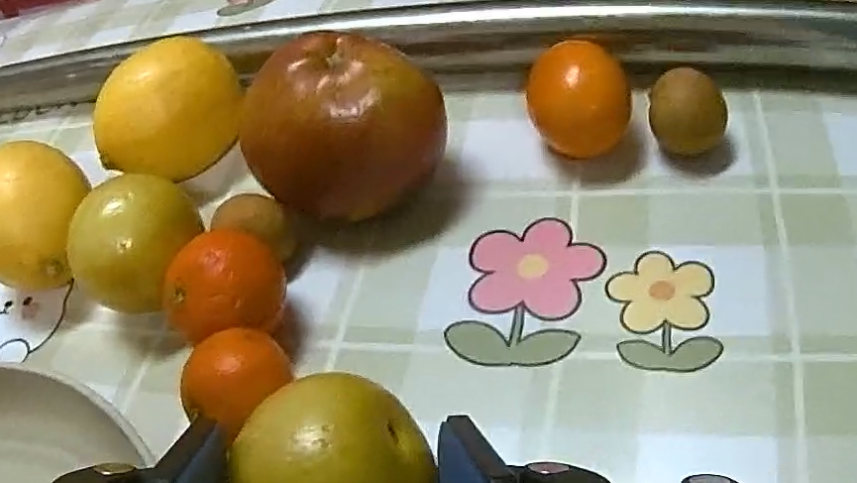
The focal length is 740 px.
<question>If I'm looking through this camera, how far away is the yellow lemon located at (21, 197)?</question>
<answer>253 millimeters</answer>
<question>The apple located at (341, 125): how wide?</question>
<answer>66 millimeters</answer>
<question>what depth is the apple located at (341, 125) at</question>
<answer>221 millimeters</answer>
